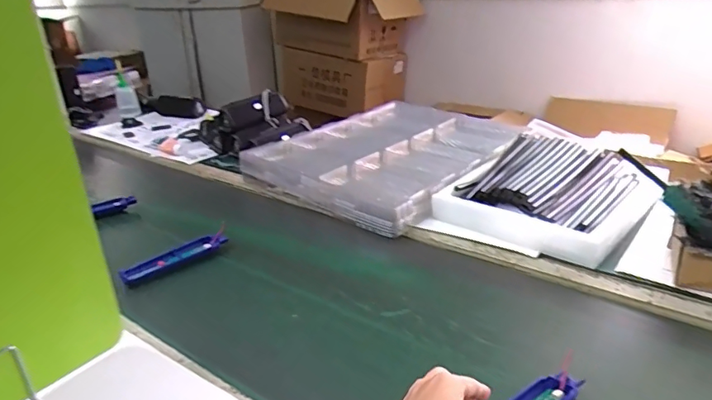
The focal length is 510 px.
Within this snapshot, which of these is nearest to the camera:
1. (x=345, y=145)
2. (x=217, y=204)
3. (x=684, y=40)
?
(x=217, y=204)

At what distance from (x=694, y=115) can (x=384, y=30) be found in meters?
1.45

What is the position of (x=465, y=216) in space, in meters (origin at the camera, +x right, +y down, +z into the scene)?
(0.181, 0.027, 0.835)

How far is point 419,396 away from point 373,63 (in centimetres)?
230.4

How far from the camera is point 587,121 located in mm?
2187

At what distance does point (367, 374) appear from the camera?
62.0 cm

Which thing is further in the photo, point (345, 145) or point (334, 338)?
point (345, 145)

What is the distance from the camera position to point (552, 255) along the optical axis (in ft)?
2.46

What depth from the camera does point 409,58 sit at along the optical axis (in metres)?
2.70

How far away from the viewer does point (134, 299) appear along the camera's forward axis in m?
0.74

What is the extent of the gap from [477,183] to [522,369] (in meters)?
0.39

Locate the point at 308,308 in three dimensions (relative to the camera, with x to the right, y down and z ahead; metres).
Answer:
(-0.063, 0.145, 0.674)

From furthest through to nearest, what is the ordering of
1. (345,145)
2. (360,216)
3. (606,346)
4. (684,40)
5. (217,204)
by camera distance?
(684,40) > (345,145) > (217,204) > (360,216) > (606,346)

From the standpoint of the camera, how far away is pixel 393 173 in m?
1.09

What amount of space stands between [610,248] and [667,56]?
1.92 metres

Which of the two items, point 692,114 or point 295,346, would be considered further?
point 692,114

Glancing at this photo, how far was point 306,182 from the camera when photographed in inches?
37.77

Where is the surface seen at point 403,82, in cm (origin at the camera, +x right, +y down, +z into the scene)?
(26.1, -64.8, 278.1)

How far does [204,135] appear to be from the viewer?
53.05 inches

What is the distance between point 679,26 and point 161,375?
2.42 m

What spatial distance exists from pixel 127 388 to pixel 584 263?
0.62 metres

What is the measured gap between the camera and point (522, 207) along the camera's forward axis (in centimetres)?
86.5

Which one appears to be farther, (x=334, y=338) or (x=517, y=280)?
(x=517, y=280)
